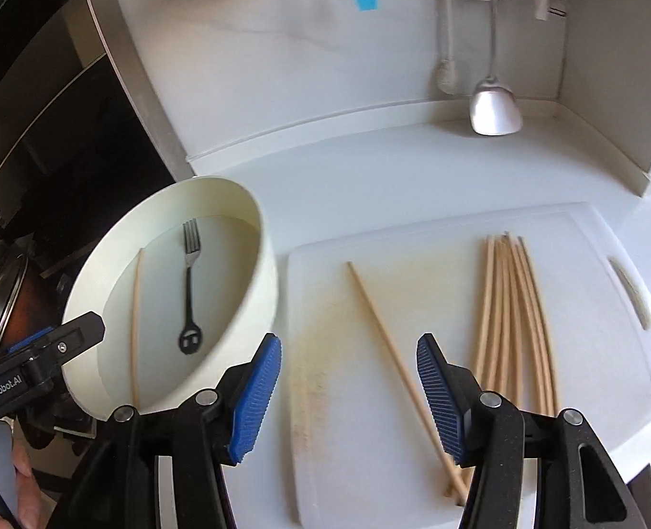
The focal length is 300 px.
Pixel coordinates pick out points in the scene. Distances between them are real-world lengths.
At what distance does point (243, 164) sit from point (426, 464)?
490 mm

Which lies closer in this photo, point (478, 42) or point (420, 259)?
point (420, 259)

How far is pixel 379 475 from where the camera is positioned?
16.4 cm

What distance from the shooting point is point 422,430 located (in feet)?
0.579

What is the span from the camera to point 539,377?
0.545 ft

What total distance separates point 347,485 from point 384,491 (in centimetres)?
2.7

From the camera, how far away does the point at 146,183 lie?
402mm

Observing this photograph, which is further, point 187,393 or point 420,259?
point 420,259

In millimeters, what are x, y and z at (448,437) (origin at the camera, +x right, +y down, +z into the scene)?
(35, 50, 69)

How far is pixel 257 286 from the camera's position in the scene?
20.8 centimetres

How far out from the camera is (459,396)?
2.84 inches

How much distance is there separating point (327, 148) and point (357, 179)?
10.4 centimetres

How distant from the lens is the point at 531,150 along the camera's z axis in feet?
1.163

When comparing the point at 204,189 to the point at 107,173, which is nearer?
the point at 204,189

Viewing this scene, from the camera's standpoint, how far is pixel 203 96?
38.4 cm

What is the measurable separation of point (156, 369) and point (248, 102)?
397 millimetres

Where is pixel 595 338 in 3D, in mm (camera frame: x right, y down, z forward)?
(237, 64, 171)

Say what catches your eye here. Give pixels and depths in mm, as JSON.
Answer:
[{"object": "ladle", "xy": [493, 110], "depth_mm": 351}, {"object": "bowl", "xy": [261, 254], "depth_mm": 221}, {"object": "white cutting board", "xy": [328, 426], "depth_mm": 195}, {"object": "single slanted chopstick", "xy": [384, 334], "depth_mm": 229}]
